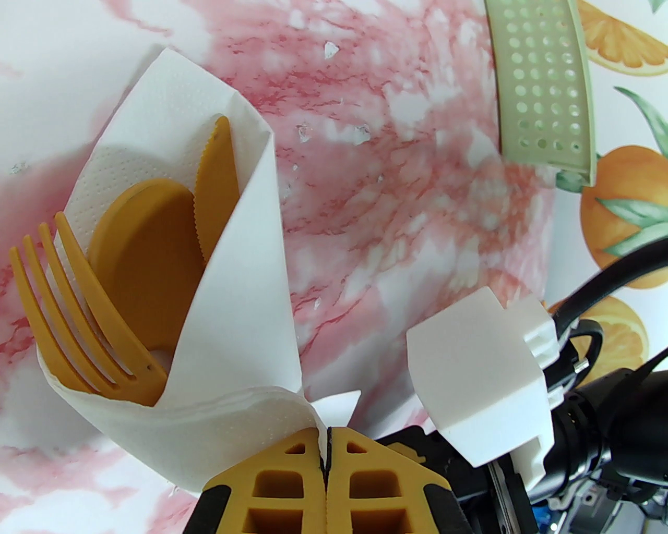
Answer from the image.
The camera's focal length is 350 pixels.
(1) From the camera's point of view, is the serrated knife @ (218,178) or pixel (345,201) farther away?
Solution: pixel (345,201)
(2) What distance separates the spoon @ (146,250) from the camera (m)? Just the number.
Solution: 0.084
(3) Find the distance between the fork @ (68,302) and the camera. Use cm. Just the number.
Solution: 6.6
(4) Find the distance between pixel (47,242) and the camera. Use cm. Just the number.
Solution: 6.3
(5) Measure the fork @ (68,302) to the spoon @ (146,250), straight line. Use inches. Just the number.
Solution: 1.0
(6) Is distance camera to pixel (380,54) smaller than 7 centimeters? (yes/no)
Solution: no
